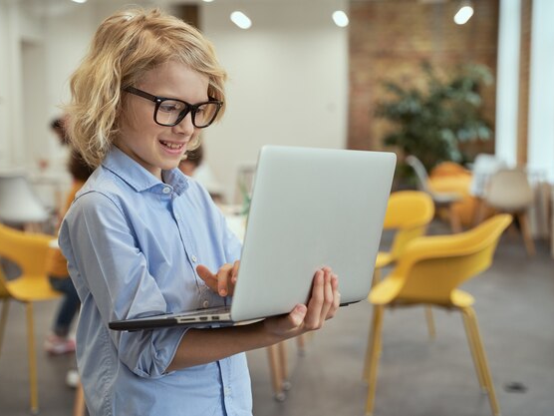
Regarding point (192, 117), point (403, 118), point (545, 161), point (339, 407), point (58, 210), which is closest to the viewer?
point (192, 117)

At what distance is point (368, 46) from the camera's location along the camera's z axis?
1140 cm

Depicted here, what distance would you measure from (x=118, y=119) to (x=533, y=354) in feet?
11.5

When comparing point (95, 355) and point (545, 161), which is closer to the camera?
point (95, 355)

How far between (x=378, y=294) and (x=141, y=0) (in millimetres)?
7709

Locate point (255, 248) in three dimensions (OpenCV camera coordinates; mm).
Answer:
(-31, 59, 1070)

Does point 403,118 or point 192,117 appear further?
point 403,118

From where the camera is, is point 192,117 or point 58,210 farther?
point 58,210

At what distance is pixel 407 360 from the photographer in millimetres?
4086

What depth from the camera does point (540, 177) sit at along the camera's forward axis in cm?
820

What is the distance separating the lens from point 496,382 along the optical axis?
3.72m

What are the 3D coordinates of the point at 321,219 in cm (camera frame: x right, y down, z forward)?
(7, 2, 117)

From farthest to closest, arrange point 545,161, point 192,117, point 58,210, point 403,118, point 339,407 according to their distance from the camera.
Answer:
point 403,118
point 545,161
point 58,210
point 339,407
point 192,117

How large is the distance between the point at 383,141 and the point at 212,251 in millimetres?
9620

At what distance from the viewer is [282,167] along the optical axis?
1.07m

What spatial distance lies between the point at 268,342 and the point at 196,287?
166 millimetres

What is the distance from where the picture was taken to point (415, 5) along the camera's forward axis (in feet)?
37.1

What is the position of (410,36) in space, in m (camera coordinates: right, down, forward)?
(2.01, -2.60, 11.34)

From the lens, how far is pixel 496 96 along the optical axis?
37.1ft

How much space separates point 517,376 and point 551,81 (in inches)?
228

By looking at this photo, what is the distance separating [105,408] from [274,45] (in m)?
9.16

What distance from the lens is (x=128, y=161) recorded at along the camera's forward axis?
4.15 feet

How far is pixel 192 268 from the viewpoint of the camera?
128 cm
